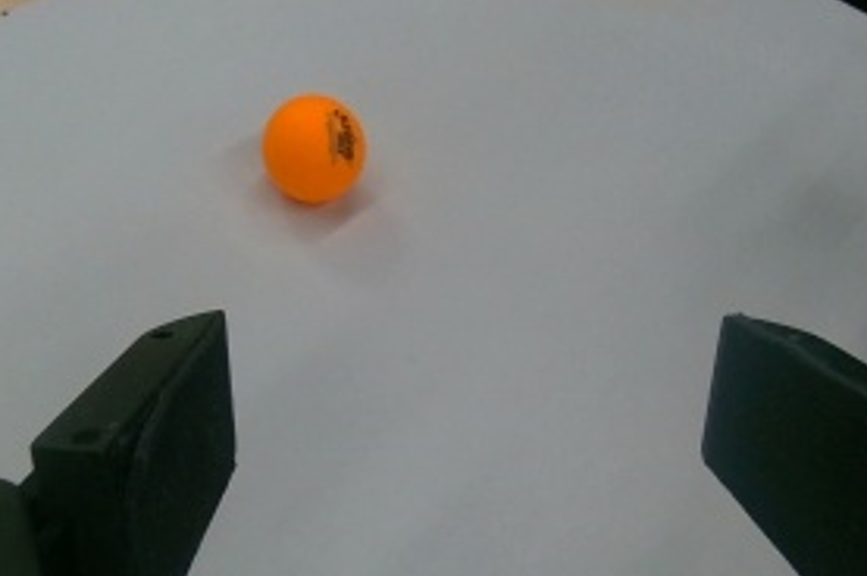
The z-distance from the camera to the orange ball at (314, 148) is 24.9 centimetres.
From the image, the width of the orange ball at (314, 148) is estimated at 3.7 centimetres.
